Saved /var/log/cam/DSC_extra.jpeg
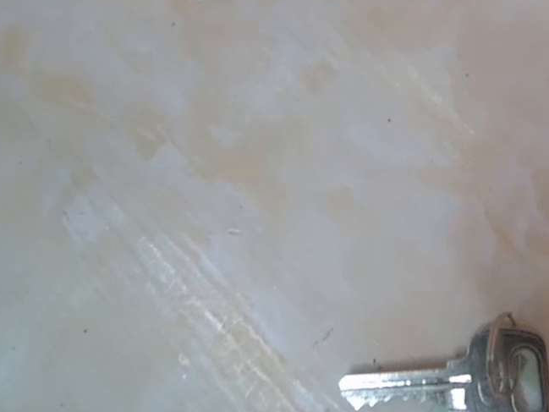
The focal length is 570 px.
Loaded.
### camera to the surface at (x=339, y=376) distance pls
15.6 centimetres.

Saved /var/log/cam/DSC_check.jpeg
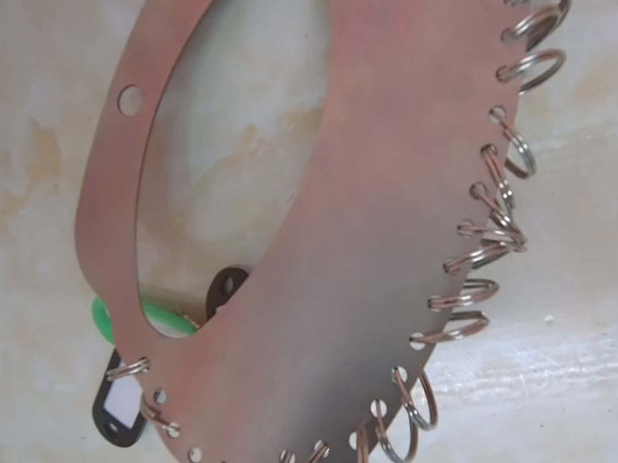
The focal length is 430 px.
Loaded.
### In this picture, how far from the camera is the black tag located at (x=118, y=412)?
17.4 centimetres.

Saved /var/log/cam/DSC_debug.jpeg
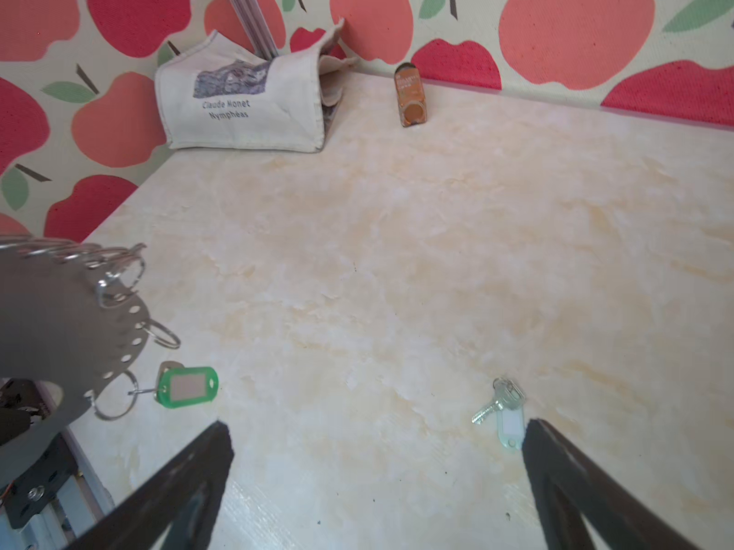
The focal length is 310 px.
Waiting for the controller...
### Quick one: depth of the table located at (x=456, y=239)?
38.7 centimetres.

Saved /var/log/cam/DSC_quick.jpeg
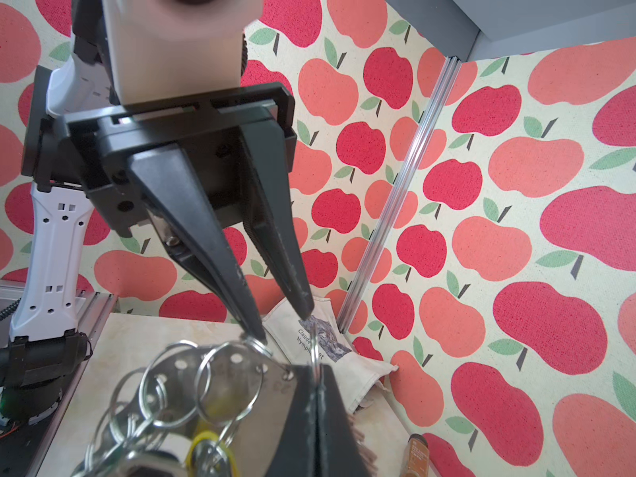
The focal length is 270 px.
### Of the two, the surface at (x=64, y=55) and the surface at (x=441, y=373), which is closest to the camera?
The surface at (x=64, y=55).

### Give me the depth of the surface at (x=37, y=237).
34.1 centimetres.

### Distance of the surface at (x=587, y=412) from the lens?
47.5 centimetres.

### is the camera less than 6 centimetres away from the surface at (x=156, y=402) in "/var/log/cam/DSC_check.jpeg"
No.

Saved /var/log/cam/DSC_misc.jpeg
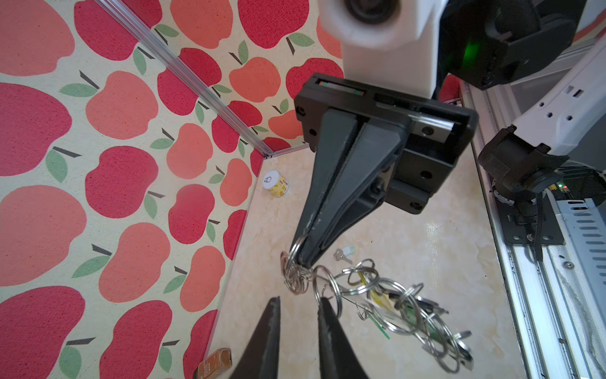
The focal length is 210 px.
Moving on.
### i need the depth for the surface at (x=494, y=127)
47.9 centimetres.

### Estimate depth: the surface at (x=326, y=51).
57.1 centimetres.

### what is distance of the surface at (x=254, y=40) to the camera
58.9 centimetres.

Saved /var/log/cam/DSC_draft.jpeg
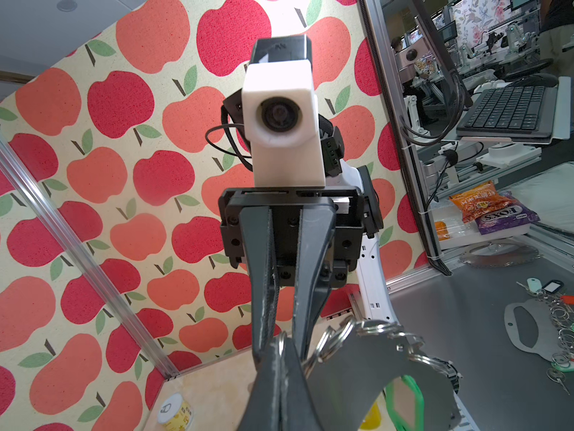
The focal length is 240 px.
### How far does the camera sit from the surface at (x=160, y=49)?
58.2 centimetres.

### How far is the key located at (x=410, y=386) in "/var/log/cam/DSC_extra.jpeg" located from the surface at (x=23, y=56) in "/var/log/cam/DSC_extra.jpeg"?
13.6 centimetres.

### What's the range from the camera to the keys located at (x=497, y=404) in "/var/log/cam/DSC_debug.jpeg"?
29.5 centimetres.

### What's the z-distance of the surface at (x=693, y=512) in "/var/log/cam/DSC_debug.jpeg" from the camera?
23.1 centimetres.

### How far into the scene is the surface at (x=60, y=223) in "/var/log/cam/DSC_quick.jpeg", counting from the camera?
35.0 centimetres.

